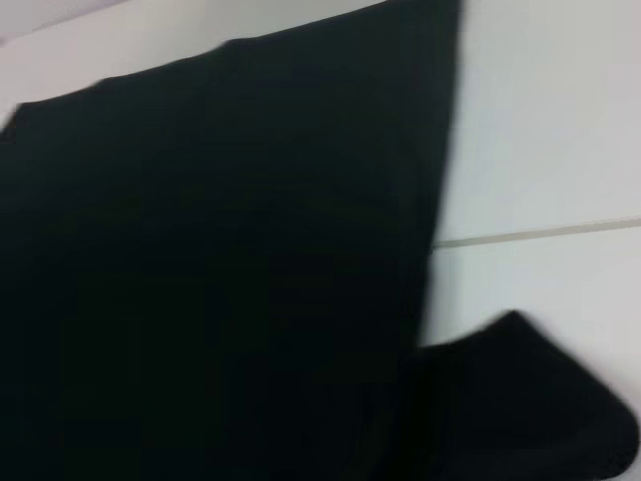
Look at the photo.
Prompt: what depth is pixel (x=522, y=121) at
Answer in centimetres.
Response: 39.6 centimetres

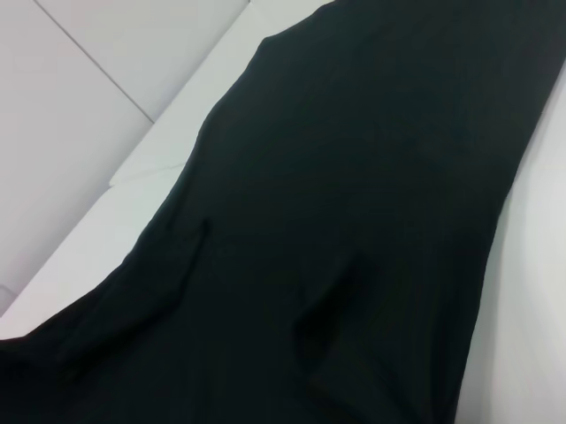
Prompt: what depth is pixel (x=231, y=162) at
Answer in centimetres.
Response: 62.1 centimetres

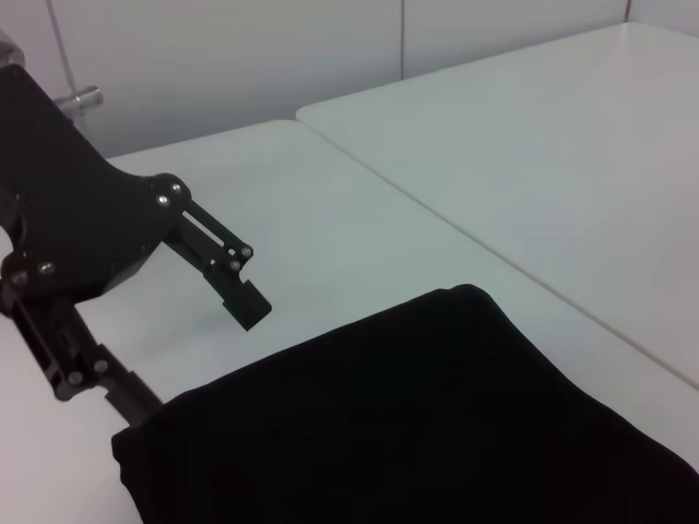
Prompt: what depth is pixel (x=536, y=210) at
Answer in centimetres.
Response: 56.5 centimetres

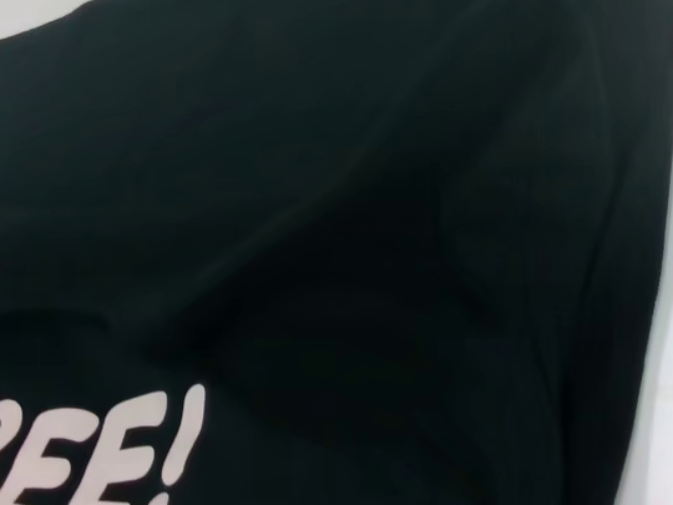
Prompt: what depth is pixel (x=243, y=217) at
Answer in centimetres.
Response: 35.3 centimetres

